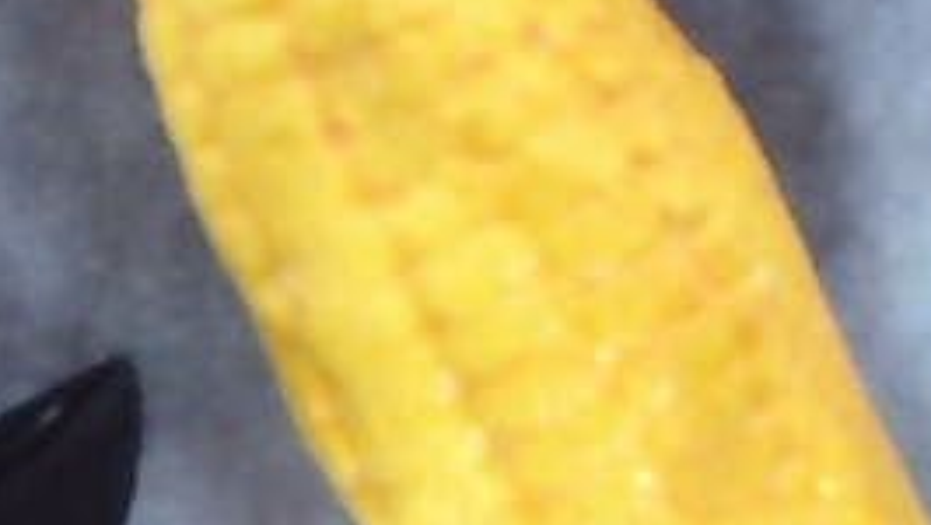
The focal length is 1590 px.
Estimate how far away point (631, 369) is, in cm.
10.3
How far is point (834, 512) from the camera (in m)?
0.109
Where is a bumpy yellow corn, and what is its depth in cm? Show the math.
Pixel: (491, 204)
Opposite edges: (332, 472), (800, 242)
Apparent size = √((800 - 332)² + (472 - 242)²) = 521 px
Physical size ≈ 3.6 cm
Depth = focal length × physical size / apparent size = 1590 × 3.6 / 521 = 11.0 cm
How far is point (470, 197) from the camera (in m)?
0.101
